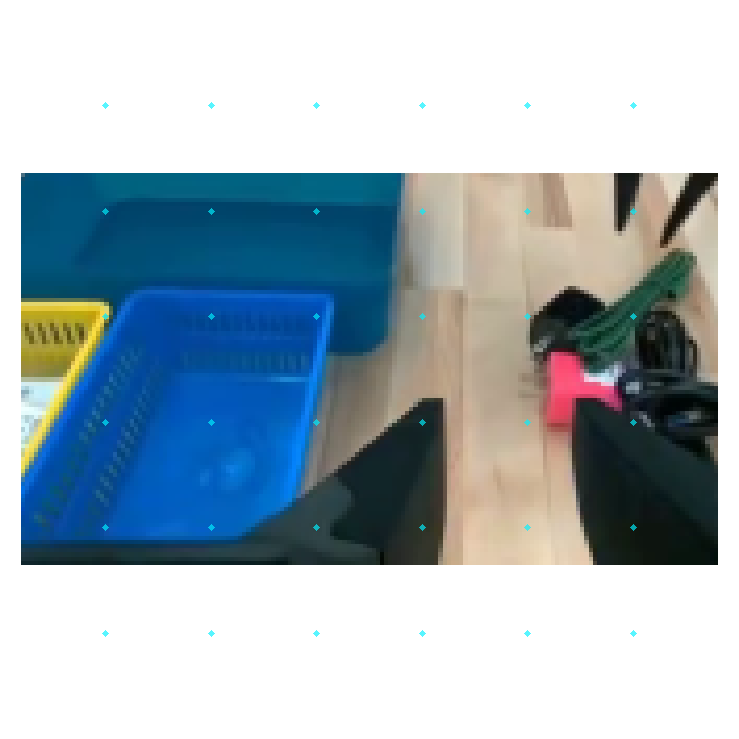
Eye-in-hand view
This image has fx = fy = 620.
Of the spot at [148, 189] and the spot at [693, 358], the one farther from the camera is the spot at [148, 189].
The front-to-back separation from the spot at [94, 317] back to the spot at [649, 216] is 5 in.
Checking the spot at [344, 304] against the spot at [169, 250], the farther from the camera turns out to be the spot at [169, 250].
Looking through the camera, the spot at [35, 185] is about 17 in away.
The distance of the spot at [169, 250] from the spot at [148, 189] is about 3 in.
